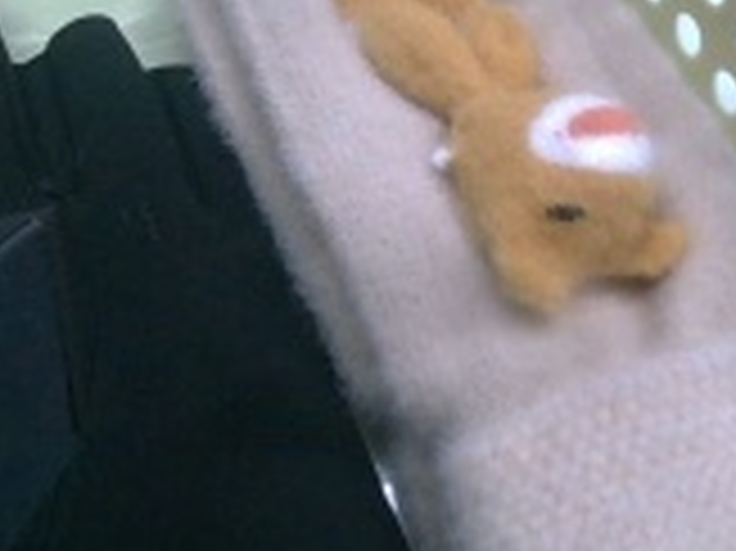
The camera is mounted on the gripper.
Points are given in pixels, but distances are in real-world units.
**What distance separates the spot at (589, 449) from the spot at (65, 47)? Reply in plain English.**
The distance from the spot at (589, 449) to the spot at (65, 47) is 14 cm.

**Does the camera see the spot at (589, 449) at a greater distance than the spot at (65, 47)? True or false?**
False

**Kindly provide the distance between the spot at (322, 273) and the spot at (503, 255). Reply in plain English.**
Measured in 3D, the distance from the spot at (322, 273) to the spot at (503, 255) is 3 cm.

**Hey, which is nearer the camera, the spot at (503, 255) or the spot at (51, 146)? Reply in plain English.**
Of the spot at (503, 255) and the spot at (51, 146), the camera is closer to the spot at (503, 255).

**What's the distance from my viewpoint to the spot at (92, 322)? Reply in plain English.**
The scene depth at the spot at (92, 322) is 18 cm.

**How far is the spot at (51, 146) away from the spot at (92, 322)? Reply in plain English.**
Going straight from the spot at (51, 146) to the spot at (92, 322) covers 4 cm.

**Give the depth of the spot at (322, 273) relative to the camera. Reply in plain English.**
The distance from the camera to the spot at (322, 273) is 18 cm.

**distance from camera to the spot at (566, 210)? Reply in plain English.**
The distance between the lens and the spot at (566, 210) is 16 cm.

